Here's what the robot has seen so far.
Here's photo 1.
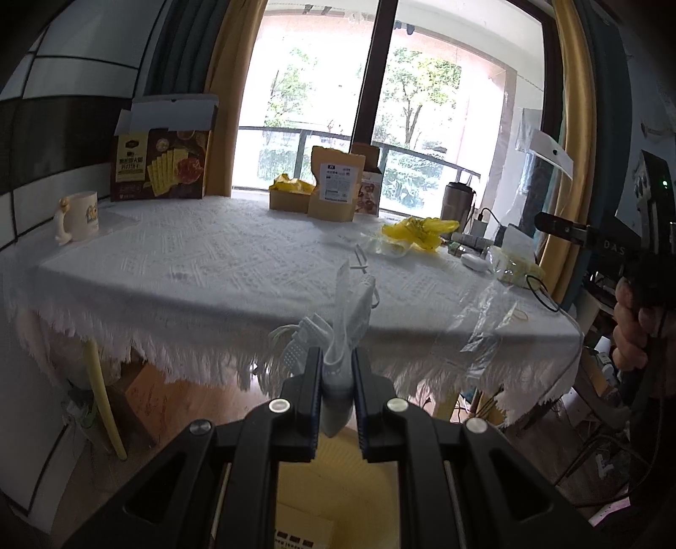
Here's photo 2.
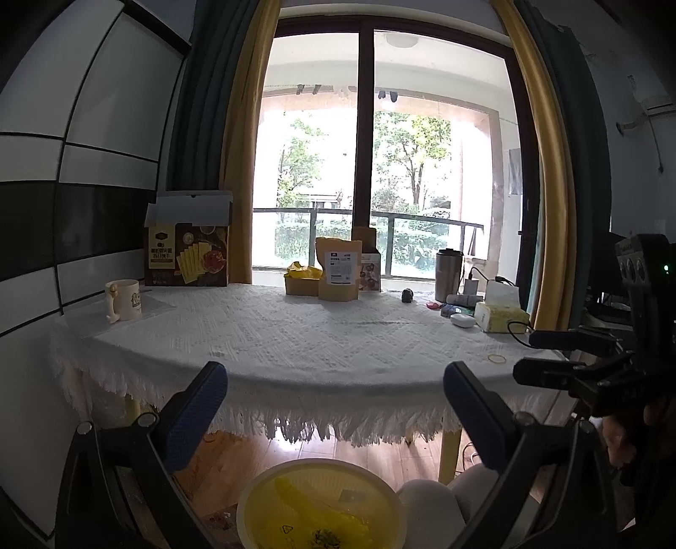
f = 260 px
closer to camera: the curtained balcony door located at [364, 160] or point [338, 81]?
curtained balcony door located at [364, 160]

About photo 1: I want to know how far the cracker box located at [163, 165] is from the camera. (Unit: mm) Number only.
582

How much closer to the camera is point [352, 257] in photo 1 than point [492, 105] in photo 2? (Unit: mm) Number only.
1337

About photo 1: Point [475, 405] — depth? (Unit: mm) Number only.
966

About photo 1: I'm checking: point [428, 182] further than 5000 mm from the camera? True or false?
false

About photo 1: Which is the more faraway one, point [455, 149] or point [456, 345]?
point [455, 149]

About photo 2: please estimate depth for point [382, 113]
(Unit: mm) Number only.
2169

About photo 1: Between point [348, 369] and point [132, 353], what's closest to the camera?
point [348, 369]

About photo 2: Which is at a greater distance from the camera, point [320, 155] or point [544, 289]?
point [320, 155]

